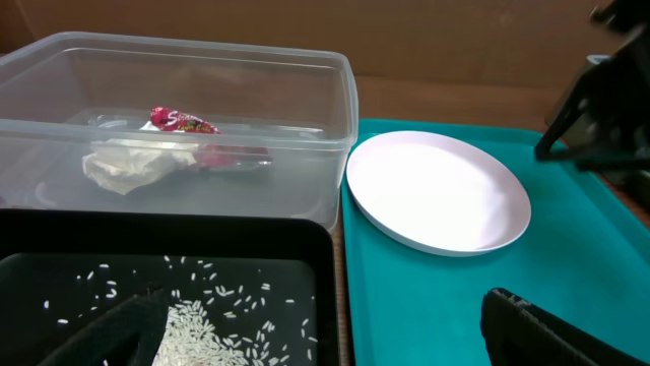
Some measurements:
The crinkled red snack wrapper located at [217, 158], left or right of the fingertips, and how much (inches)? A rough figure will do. 3 in to the left.
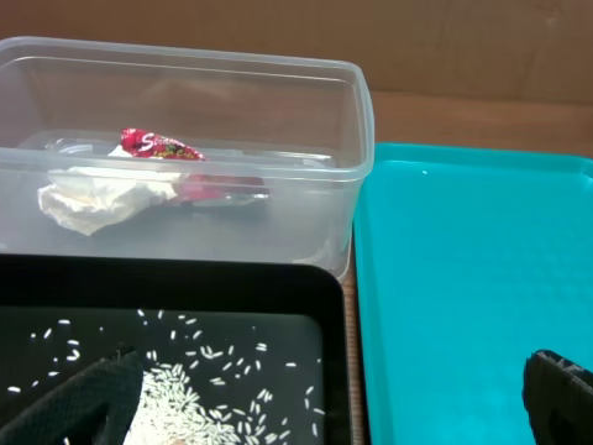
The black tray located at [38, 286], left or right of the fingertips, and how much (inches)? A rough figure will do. 7 in to the left.
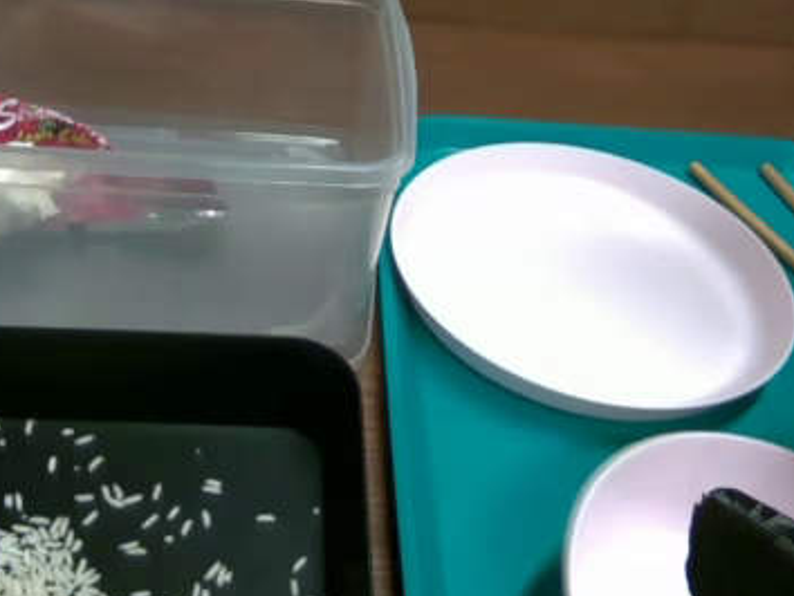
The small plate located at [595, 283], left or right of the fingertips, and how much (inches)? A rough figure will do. 5 in to the right.
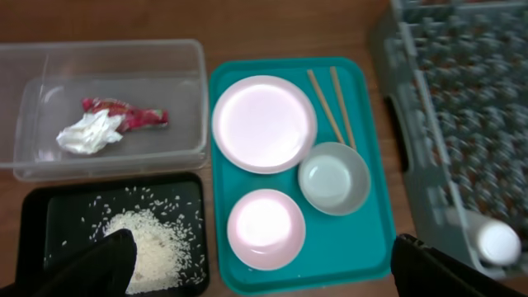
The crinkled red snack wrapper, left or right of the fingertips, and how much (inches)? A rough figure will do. 8 in to the left.
